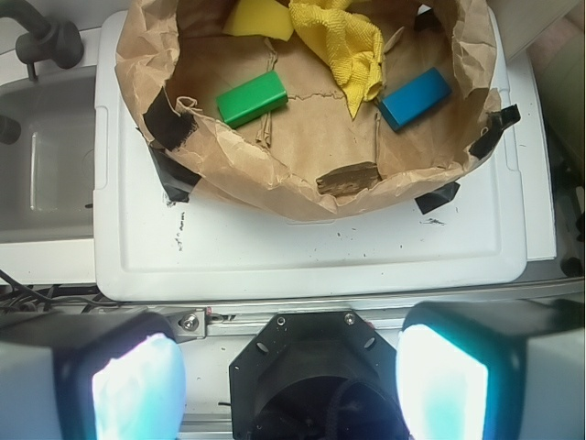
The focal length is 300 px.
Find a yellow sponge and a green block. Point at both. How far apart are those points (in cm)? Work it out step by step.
Yellow sponge: at (259, 18), depth ≈ 25.5 cm
Green block: at (251, 98), depth ≈ 26.8 cm
Offset across the image ≈ 6.7 cm
Depth offset = 26.8 − 25.5 = 1.3 cm
Total distance = √(offset across the image² + depth offset²) = √(6.7² + 1.3²) = 6.8 cm
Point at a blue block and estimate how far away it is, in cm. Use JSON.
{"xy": [415, 98], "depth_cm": 26.6}
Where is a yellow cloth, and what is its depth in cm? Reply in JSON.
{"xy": [343, 41], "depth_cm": 25.2}
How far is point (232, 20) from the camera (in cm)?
25.5
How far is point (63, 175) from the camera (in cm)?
32.5
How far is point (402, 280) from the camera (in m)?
0.274
